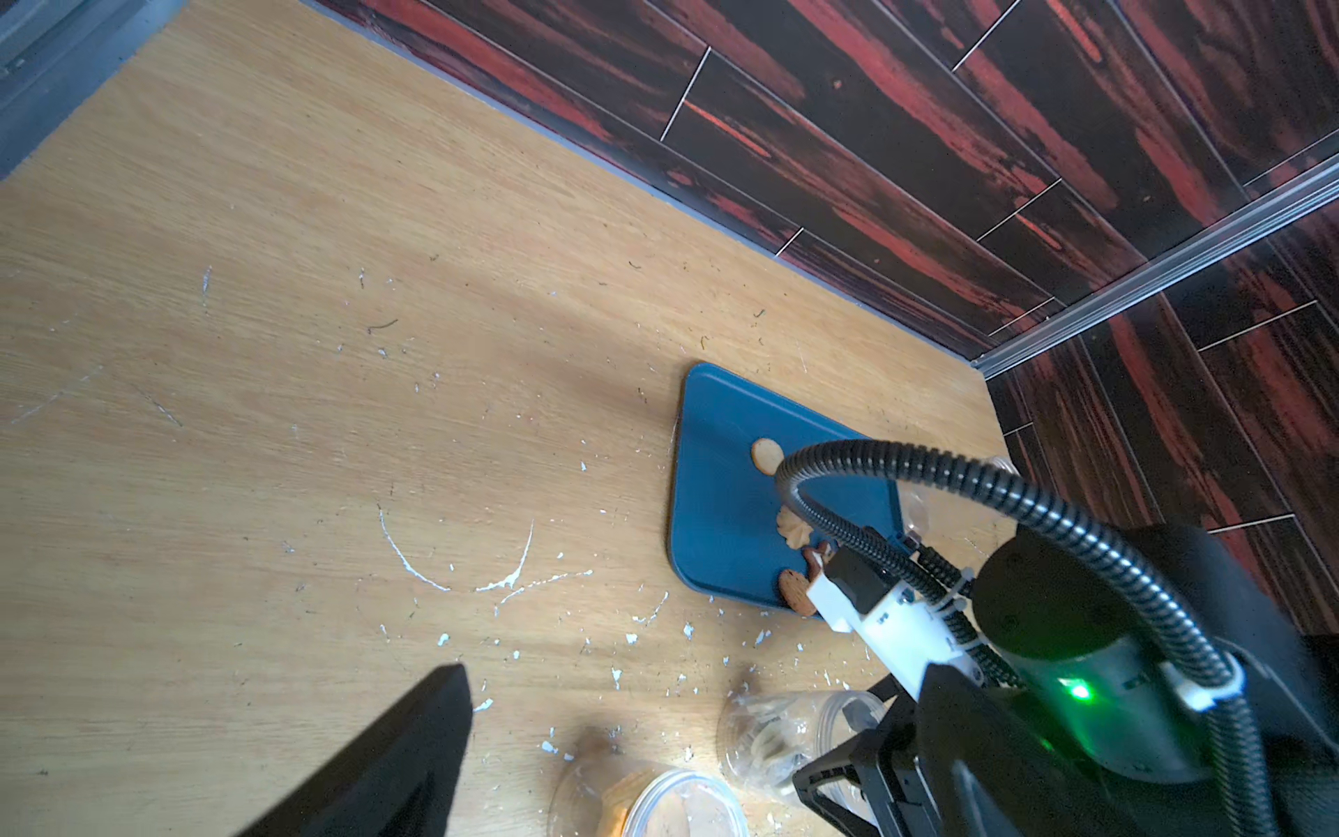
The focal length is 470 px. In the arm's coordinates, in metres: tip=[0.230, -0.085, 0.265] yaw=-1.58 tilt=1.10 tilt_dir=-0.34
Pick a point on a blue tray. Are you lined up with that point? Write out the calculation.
Blue tray: pixel (732, 553)
Where the gripper would land, going straight down: (462, 710)
Error right in the image ≈ 0.203 m
Error up in the image ≈ 0.117 m
Image right, in the arm's axes = (cos(yaw), sin(yaw)) = (cos(-1.58), sin(-1.58)) = (-0.009, -1.000)
Image up, in the arm's axes = (-sin(yaw), cos(yaw)) = (1.000, -0.009)
Move = error right × image right + error up × image up = 0.203 × (-0.009, -1.000) + 0.117 × (1.000, -0.009) = (0.115, -0.204) m
Target = tip + move = (0.230, -0.085) + (0.115, -0.204) = (0.345, -0.289) m
Distance to move = √(0.115² + (-0.204)²) = 0.234 m
Lined up (within 0.02 m)? 0.234 ≥ 0.02, so no
